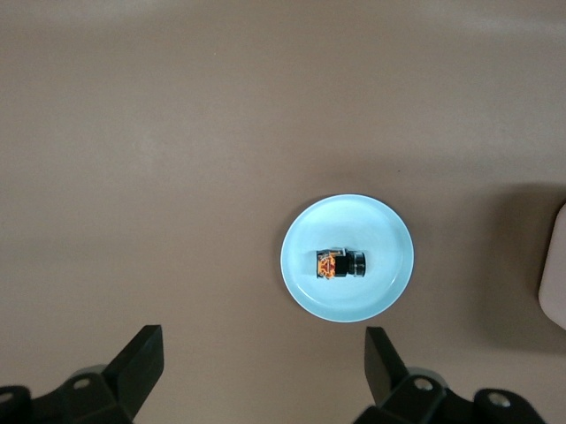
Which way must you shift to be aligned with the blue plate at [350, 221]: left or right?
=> Horizontally, the blue plate at [350, 221] is offset from the gripper to the right.
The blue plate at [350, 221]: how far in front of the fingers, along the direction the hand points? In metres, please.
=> The fingertips would draw even with the blue plate at [350, 221] after a forward move of 0.322m.
